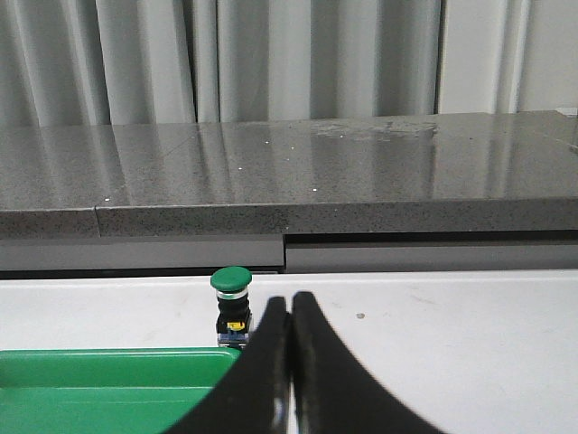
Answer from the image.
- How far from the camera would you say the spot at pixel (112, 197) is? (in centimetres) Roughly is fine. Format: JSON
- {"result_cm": 58}
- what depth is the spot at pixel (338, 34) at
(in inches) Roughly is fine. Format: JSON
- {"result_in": 43}
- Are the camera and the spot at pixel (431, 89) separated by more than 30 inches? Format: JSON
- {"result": true}
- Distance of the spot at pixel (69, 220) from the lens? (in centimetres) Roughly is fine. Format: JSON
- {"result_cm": 55}
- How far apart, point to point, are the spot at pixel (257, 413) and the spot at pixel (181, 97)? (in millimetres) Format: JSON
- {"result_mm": 1113}
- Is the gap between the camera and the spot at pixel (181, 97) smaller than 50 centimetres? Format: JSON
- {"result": false}
